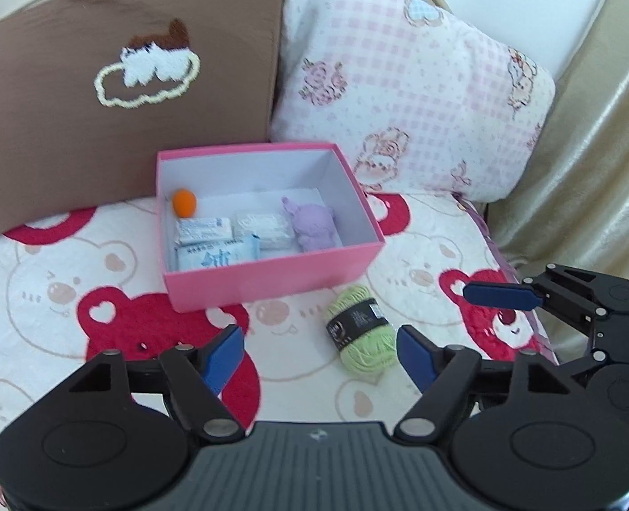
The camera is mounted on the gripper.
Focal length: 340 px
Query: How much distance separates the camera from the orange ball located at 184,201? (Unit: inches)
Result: Roughly 19.2 inches.
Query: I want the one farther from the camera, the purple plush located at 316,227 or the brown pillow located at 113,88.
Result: The purple plush.
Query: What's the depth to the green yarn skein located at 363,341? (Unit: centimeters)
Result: Roughly 40.4 centimeters.
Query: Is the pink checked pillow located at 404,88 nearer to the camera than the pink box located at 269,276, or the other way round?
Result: The pink box.
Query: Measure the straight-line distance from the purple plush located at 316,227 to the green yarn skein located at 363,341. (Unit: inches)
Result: Roughly 7.7 inches.
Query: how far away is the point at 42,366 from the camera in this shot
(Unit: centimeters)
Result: Roughly 31.6 centimeters.
